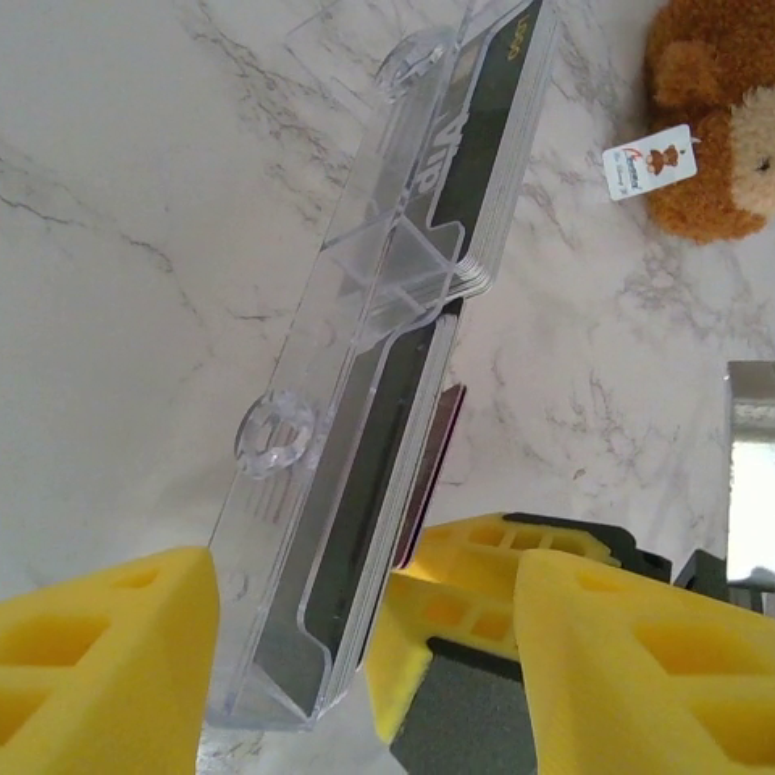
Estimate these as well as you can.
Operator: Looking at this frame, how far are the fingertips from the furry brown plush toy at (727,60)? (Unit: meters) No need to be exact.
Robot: 0.44
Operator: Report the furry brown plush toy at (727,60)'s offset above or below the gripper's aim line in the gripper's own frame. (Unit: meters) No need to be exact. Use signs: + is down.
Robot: -0.06
